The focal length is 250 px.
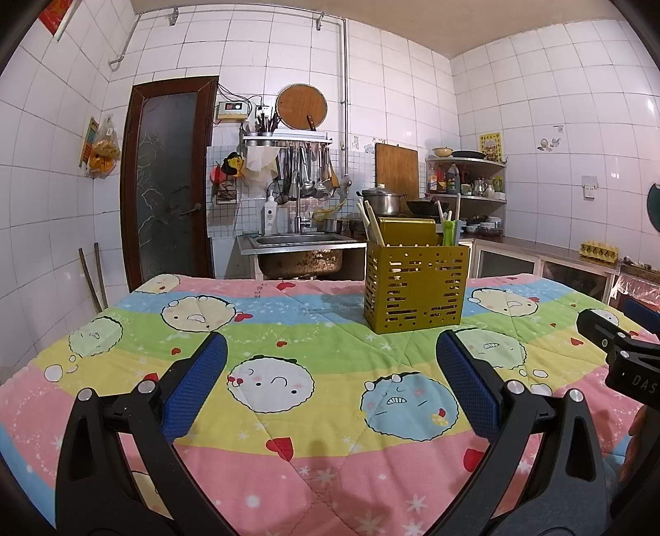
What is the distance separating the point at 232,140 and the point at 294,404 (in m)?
1.648

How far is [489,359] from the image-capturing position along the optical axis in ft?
0.856

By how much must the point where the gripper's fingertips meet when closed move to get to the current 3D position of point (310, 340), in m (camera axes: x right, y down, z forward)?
(-0.027, 0.071, 0.205)

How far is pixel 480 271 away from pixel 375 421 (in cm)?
174.9

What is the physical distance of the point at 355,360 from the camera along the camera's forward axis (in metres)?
0.291

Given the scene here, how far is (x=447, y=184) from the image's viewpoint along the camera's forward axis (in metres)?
1.995

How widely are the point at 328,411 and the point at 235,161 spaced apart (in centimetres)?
140.4

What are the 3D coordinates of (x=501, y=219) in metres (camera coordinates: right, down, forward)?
(1.517, -0.378, 1.875)

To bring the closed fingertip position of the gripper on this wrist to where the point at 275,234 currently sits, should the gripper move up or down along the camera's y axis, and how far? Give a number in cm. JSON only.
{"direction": "up", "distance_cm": 21.3}

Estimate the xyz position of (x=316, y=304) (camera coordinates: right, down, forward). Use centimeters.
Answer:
(-2.5, 7.5, 44.8)

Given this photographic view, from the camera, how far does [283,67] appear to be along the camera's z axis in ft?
4.684

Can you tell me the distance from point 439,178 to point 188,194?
6.542 ft

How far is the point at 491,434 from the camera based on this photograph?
53mm

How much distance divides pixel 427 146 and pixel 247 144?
5.130ft

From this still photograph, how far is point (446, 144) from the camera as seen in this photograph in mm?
2114

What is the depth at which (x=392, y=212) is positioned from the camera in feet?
4.972

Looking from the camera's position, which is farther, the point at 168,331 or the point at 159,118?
the point at 159,118

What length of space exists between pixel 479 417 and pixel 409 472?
0.124m

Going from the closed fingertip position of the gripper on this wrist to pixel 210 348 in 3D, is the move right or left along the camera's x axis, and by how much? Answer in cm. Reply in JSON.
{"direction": "left", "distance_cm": 4.9}

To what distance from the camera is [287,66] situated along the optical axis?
1438mm

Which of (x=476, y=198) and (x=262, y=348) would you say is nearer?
(x=262, y=348)

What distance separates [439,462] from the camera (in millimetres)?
137

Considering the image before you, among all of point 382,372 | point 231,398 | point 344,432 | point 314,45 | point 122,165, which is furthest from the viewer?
point 314,45

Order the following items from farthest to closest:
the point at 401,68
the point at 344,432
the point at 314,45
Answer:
the point at 401,68 > the point at 314,45 > the point at 344,432

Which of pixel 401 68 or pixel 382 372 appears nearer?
pixel 382 372

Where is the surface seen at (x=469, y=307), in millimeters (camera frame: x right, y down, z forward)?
(260, 85, 422)

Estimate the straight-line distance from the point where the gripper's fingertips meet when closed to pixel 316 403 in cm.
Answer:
13.4
